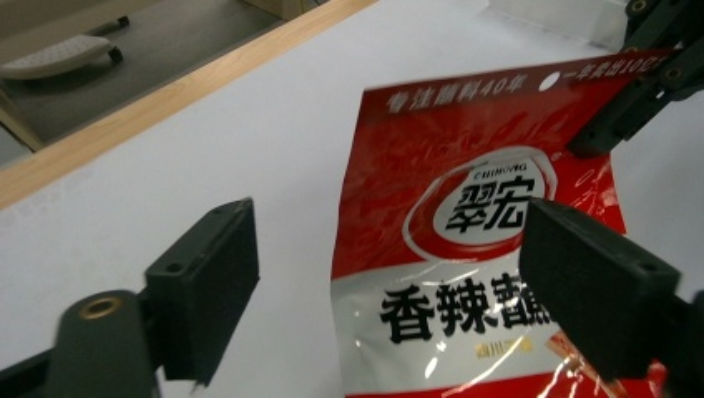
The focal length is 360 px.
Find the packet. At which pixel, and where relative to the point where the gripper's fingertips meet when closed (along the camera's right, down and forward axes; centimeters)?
[465,249], offset (4.6, 1.7, 6.4)

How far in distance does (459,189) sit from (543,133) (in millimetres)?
45

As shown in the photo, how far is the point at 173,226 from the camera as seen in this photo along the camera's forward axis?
27.6 centimetres

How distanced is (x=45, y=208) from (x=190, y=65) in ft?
4.69

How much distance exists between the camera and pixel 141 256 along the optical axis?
0.857ft

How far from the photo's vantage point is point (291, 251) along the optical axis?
0.26 m

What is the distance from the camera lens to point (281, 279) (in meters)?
0.24

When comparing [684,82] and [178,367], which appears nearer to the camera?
[178,367]

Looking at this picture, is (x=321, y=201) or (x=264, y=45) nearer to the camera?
(x=321, y=201)

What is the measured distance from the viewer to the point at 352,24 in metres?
0.45

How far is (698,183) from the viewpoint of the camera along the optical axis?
0.27 meters

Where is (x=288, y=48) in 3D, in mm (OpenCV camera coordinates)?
(-81, -191, 456)

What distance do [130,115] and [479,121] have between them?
395 millimetres

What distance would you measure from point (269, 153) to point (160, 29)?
1839mm

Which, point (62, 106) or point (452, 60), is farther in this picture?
point (62, 106)

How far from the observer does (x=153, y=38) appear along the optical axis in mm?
1683

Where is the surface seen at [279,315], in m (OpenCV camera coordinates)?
(-0.046, 0.074, 0.228)

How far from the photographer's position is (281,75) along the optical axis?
39.0 cm
